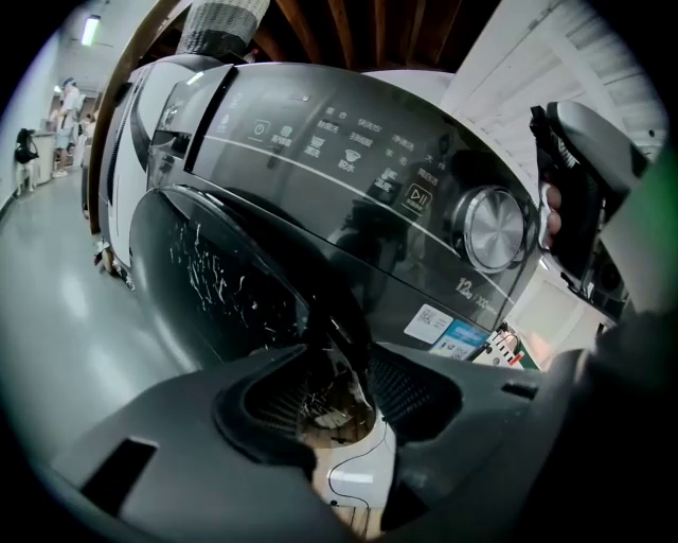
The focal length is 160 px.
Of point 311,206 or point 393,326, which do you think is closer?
point 311,206

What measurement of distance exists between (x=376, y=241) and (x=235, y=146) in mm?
147

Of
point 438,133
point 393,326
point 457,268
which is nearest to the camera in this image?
point 438,133

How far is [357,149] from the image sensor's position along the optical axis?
0.095 meters

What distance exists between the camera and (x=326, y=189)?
107 mm

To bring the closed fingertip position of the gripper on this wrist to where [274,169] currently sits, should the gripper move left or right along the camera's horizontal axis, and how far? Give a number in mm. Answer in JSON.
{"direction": "left", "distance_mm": 55}

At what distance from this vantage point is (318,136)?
0.312ft

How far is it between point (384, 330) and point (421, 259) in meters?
0.071

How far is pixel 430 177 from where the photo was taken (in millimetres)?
93

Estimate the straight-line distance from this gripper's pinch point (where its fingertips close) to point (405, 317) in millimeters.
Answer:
58

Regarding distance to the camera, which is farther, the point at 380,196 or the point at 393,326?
the point at 393,326

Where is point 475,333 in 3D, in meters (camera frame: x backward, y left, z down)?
(-0.130, -0.148, 0.068)

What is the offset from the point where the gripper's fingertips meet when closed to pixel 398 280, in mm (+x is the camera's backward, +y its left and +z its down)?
(-11, -42, -44)

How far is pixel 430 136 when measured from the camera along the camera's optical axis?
0.084 metres

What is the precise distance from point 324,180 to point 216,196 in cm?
10.7

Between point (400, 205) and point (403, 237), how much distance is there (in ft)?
0.075

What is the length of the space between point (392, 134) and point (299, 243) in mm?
106

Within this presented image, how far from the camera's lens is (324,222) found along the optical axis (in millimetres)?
115

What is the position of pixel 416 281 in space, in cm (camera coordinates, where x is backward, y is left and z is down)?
(-11.9, -6.5, 1.0)

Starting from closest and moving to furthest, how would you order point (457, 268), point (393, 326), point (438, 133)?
point (438, 133) → point (457, 268) → point (393, 326)

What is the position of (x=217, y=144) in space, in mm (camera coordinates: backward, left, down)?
(-109, 113, -119)

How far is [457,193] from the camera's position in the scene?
0.307 ft

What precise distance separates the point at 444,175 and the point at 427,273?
2.92 inches

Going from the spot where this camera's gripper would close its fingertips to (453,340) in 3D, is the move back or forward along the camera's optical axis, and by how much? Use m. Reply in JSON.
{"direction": "forward", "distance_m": 0.025}

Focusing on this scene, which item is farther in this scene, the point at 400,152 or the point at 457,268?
the point at 457,268

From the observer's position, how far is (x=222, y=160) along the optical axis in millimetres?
113

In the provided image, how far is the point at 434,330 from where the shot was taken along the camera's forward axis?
0.132 metres
